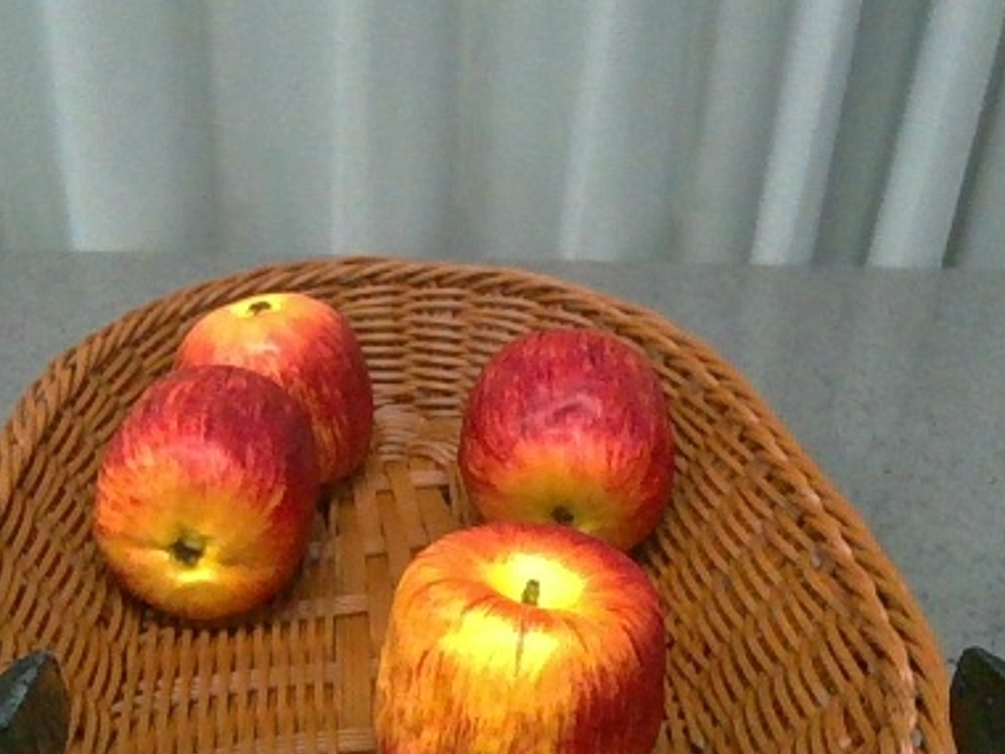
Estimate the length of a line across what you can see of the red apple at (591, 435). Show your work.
Real span ≈ 6.6 cm
Opposite edges: (467, 408), (674, 454)
Span in the image = √((674 − 467)² + (454 − 408)²) = 212 px
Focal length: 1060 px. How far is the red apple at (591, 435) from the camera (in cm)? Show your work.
Distance = focal length × real span ÷ span in the image = 1060 × 6.6 ÷ 212 = 33.0 cm
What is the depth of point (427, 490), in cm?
39.5
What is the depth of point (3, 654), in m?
0.259
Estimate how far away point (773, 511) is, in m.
0.306
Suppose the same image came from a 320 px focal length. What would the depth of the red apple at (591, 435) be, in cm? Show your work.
Distance = focal length × real span ÷ span in the image = 320 × 6.6 ÷ 212 = 10.0 cm
